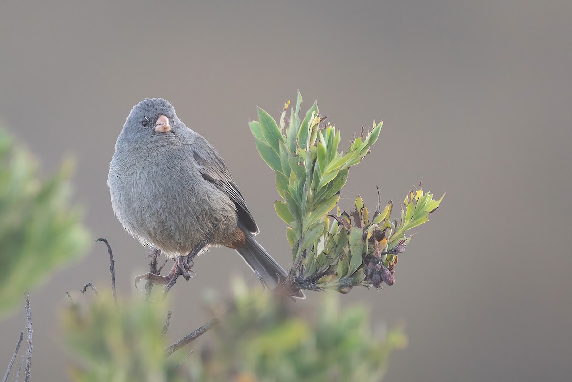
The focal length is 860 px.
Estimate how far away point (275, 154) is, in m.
0.410
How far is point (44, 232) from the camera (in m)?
0.283
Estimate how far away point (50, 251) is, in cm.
28.4
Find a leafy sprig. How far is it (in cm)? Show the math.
Location: (320, 195)
Edge pixels: (260, 109), (378, 286)
Size in the image = sqrt((378 - 260)^2 + (286 - 109)^2) = 213 px
Real size ≈ 9.9 cm
Distance from the camera = focal length * real size / size in the image = 860 * 9.9 / 213 = 40.0 cm
